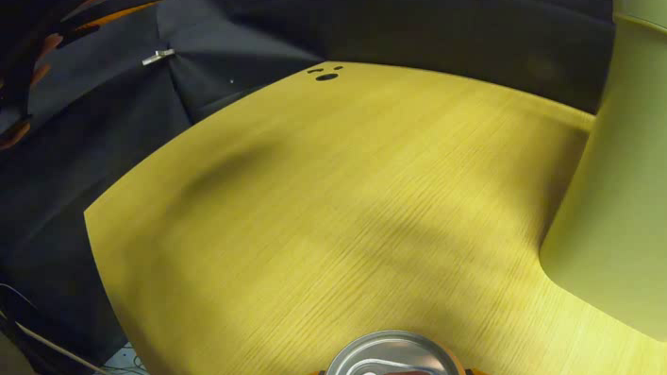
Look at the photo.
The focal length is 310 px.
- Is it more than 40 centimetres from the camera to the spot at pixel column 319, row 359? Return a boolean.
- false
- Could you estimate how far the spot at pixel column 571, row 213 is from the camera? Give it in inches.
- 6.6 inches
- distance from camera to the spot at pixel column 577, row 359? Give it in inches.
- 5.2 inches
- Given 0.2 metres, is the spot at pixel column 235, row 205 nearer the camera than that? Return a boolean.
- false
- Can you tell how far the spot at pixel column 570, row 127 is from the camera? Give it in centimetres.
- 38.1 centimetres
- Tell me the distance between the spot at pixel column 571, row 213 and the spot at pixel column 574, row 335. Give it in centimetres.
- 11.2 centimetres
